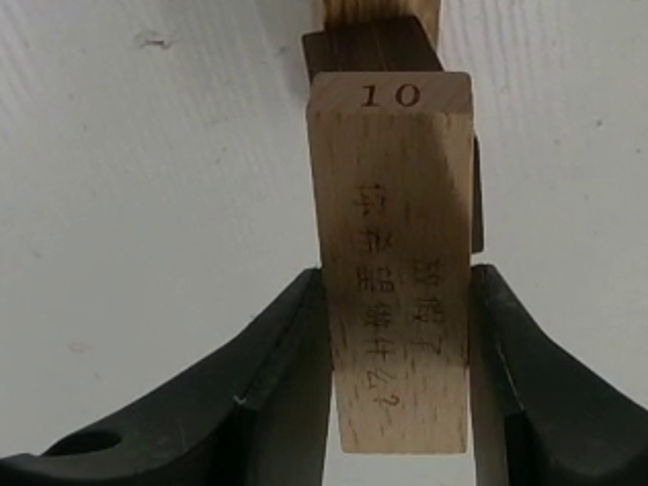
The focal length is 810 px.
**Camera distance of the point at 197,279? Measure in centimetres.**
28.3 centimetres

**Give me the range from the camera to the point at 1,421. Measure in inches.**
12.4 inches

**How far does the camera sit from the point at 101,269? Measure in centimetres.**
27.6 centimetres

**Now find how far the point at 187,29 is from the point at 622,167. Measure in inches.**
6.0 inches

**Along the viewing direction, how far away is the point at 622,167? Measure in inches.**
10.7 inches

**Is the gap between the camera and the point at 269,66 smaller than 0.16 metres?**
no

